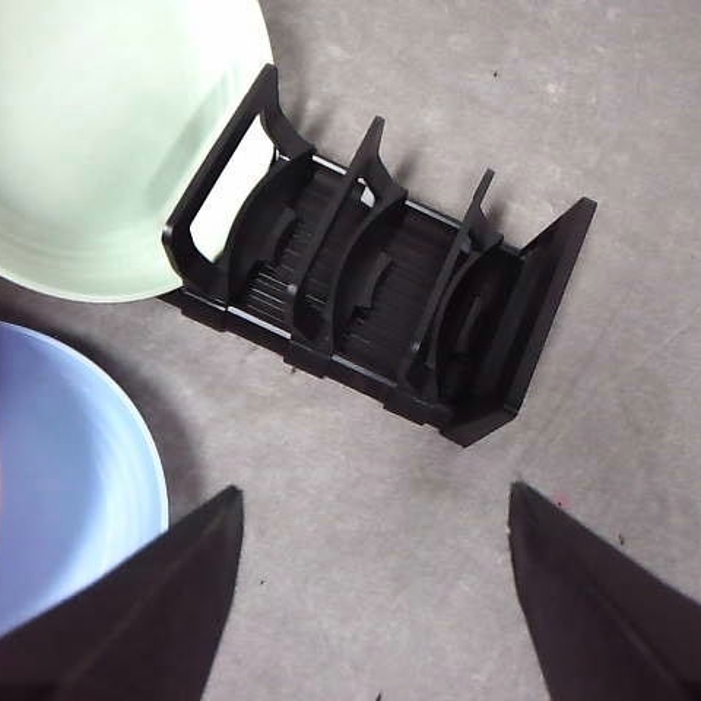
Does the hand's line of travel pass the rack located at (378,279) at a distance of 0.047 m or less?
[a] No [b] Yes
[b]
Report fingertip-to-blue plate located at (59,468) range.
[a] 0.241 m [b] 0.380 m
[a]
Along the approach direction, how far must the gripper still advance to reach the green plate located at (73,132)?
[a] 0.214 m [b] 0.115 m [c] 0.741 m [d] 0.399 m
[a]
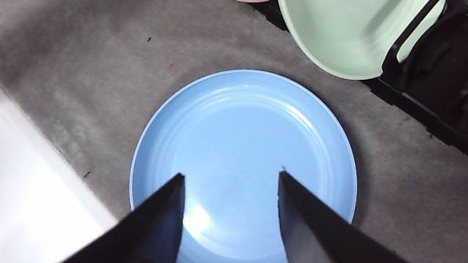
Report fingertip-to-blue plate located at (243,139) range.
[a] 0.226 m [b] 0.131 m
[a]
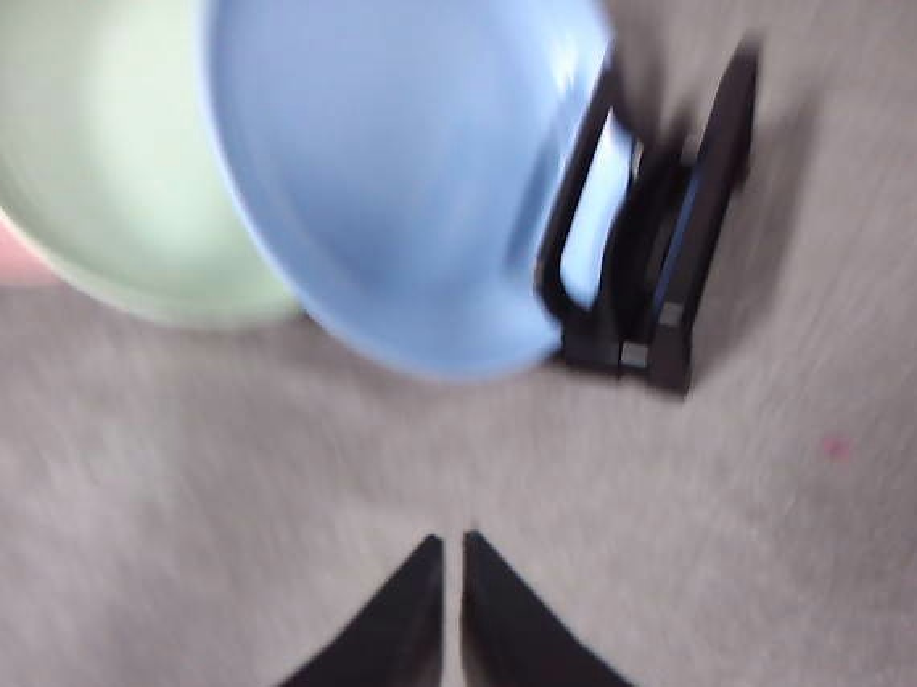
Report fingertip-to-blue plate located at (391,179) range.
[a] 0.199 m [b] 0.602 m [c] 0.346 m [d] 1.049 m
[a]
